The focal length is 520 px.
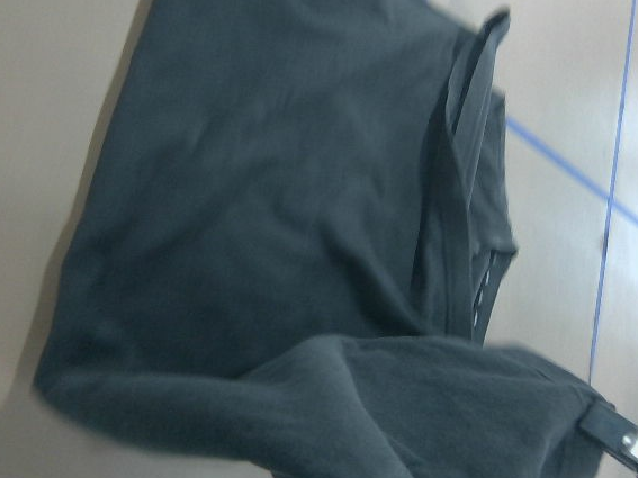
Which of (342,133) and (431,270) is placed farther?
(431,270)

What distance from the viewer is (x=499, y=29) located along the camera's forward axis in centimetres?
47.0

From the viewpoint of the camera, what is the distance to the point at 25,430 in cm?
25.7

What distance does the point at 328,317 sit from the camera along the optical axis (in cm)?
36.7

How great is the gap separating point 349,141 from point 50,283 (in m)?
0.215

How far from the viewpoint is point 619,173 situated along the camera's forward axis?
26.37 inches

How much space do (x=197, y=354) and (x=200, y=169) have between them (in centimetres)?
10.8

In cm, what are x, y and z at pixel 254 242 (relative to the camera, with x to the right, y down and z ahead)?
(-4.0, 0.2, 33.0)

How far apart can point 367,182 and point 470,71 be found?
0.496 ft

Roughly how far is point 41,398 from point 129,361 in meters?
0.044

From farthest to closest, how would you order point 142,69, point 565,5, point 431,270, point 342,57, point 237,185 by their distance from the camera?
point 565,5, point 431,270, point 342,57, point 237,185, point 142,69

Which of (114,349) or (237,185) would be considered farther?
(237,185)

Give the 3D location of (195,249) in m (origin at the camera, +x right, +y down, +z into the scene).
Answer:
(-0.072, 0.006, 0.305)

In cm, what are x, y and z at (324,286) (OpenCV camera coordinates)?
(0.4, 3.3, 36.5)

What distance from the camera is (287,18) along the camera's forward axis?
344mm

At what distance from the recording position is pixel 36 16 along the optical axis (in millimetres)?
259

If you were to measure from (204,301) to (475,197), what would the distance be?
0.889 feet

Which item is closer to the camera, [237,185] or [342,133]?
[237,185]

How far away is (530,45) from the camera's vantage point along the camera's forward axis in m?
0.541

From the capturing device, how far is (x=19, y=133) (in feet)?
0.836

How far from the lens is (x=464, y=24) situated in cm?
45.7

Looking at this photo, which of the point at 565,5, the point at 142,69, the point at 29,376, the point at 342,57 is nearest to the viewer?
the point at 29,376

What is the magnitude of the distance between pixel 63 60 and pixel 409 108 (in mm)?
250
